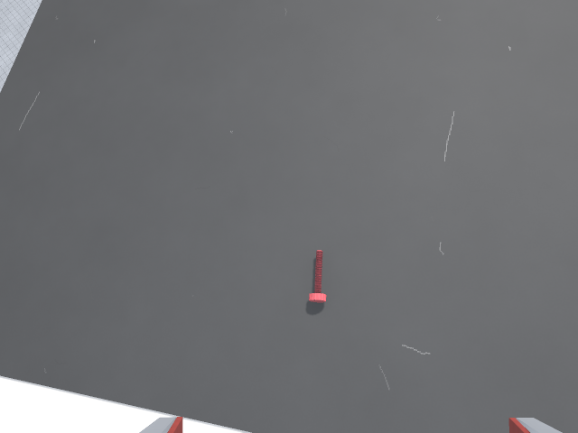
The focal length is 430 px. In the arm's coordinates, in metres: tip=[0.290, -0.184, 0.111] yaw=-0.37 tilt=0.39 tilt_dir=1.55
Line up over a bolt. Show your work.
Bolt: at (318, 280)
Where the gripper would land: (356, 402)
Gap right in the picture ≈ -0.017 m
Gap up in the picture ≈ 0.063 m
Picture right, in the arm's axes = (cos(yaw), sin(yaw)) = (cos(-0.37), sin(-0.37)) = (0.932, -0.362)
Picture up, in the arm's axes = (-sin(yaw), cos(yaw)) = (0.362, 0.932)
Move = gap right · picture right + gap up · picture up = -0.017 · (0.932, -0.362) + 0.063 · (0.362, 0.932) = (0.007, 0.065) m
Target = tip + move = (0.290, -0.184) + (0.007, 0.065) = (0.297, -0.119) m
Length of the move = √(0.007² + 0.065²) = 0.065 m
Already lined up (within 0.02 m)? 0.065 ≥ 0.02, so no
